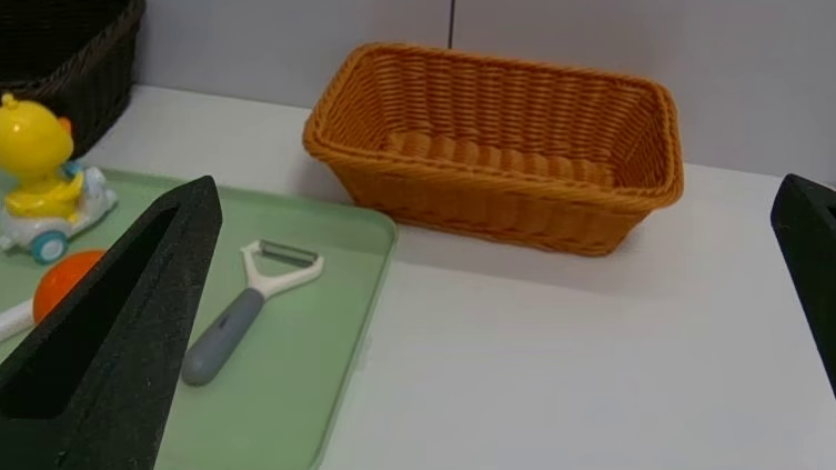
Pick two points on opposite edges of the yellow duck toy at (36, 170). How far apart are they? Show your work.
Actual size ~ 8.9 cm
Edge pixels: (19, 100), (48, 216)
Apparent size = sqrt((48 - 19)**2 + (216 - 100)**2) = 120 px
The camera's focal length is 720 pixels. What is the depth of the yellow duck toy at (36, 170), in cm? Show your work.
Distance from the camera = focal length * actual size / apparent size = 720 * 8.9 / 120 = 53.4 cm
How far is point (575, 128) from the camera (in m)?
0.671
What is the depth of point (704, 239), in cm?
61.4
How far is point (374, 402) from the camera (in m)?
0.469
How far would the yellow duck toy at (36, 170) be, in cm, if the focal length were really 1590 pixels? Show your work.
Distance from the camera = focal length * actual size / apparent size = 1590 * 8.9 / 120 = 117.9 cm
